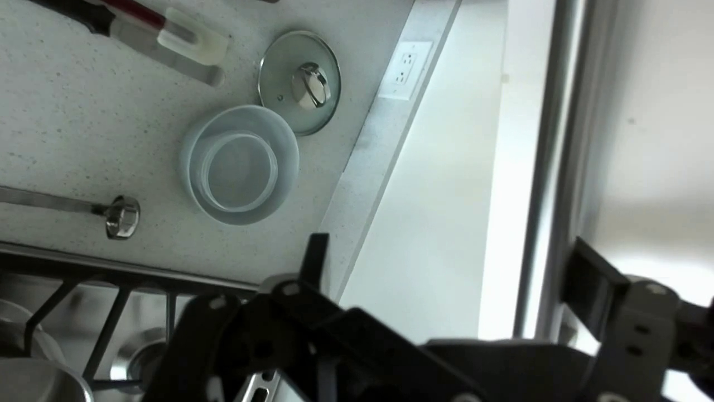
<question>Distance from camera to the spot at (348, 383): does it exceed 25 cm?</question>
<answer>No</answer>
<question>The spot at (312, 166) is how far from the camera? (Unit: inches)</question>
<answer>30.2 in</answer>
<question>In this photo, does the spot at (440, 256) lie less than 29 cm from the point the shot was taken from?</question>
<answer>No</answer>
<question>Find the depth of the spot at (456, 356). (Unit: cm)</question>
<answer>9.1 cm</answer>
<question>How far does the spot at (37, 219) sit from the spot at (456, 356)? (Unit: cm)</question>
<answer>55.4 cm</answer>
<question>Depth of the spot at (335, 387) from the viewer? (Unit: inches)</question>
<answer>4.0 in</answer>
